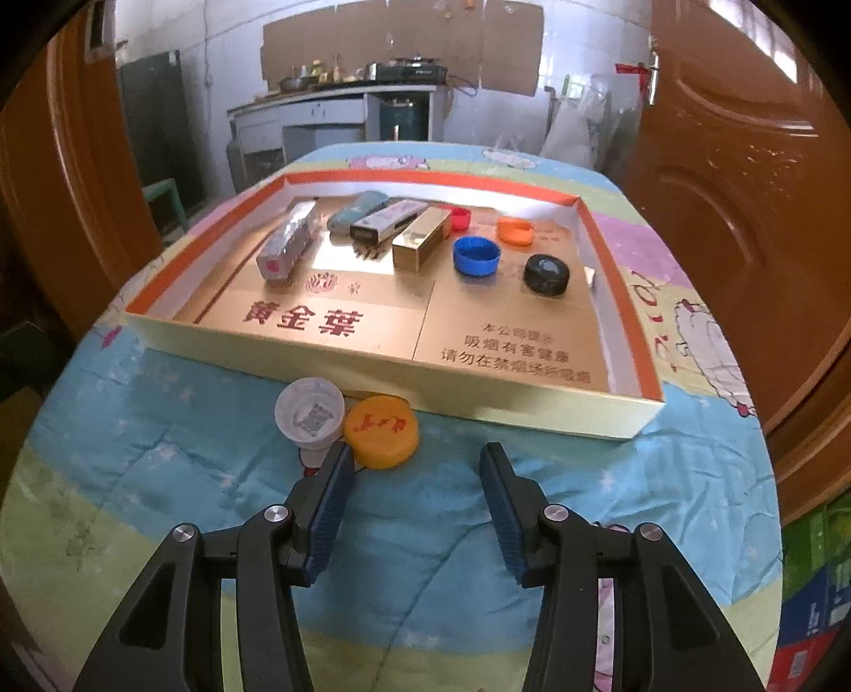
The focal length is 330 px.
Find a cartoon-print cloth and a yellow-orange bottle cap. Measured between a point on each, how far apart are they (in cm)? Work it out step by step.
Cartoon-print cloth: at (415, 573), depth ≈ 9.9 cm
Yellow-orange bottle cap: at (382, 431), depth ≈ 12.6 cm
Difference in the image plane ≈ 4.9 cm
Depth difference = 12.6 - 9.9 = 2.7 cm
Distance = √(difference in the image plane² + depth difference²) = √(4.9² + 2.7²) = 5.6 cm
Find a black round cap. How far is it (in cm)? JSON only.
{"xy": [545, 274], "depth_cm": 18.5}
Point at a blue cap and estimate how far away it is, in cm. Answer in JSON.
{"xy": [474, 253], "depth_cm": 20.6}
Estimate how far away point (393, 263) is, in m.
0.205
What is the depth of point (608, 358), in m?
0.160
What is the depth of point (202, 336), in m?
0.138
